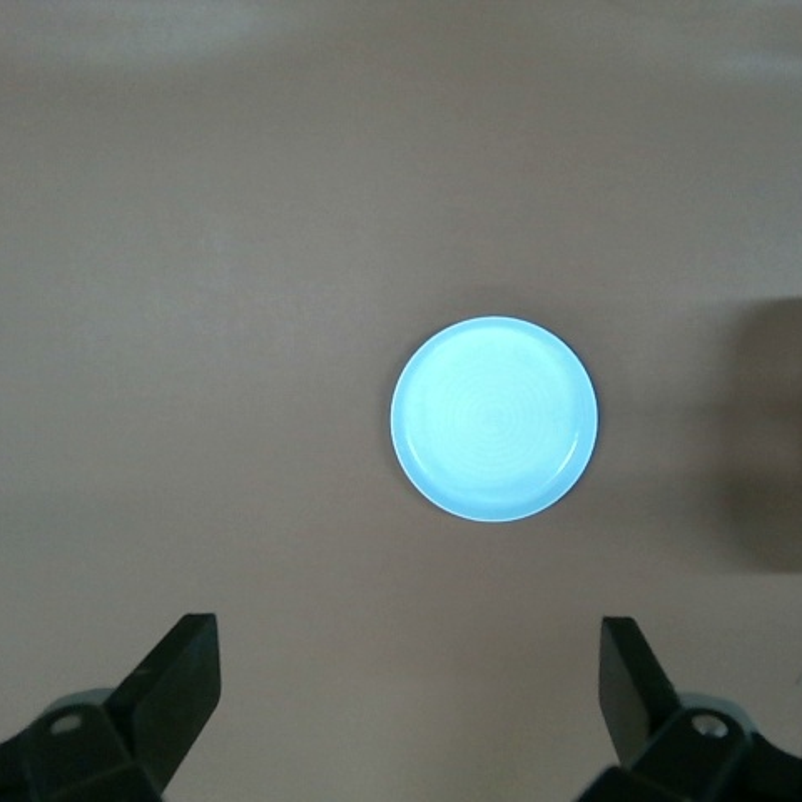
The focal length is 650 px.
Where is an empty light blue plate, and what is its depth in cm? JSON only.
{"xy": [495, 418], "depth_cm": 59.5}
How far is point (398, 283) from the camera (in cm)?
59.2
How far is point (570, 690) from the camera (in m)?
0.624
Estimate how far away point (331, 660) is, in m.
0.625
